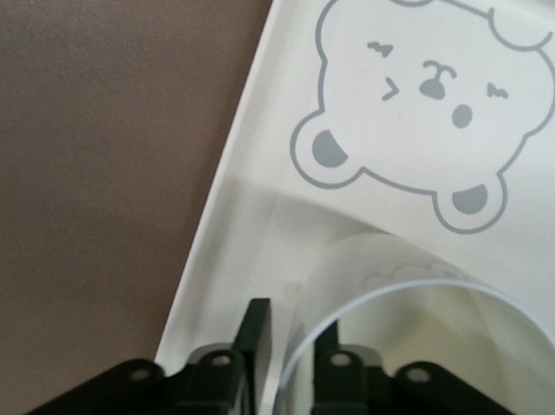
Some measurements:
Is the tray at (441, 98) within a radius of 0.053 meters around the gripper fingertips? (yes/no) No
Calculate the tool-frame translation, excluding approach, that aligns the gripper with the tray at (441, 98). Right: 0.059 meters; up: 0.089 meters
